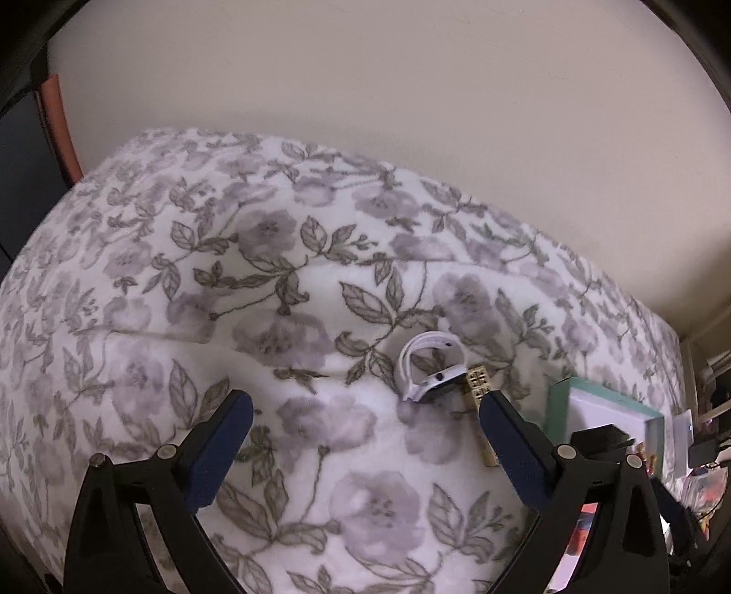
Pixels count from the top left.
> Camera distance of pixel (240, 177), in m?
0.304 m.
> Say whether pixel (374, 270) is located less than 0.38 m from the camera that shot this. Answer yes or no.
Yes.
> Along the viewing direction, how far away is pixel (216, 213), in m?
0.269 m.
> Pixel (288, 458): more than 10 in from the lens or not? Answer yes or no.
No.
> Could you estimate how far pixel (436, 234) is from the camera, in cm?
29.3 cm.
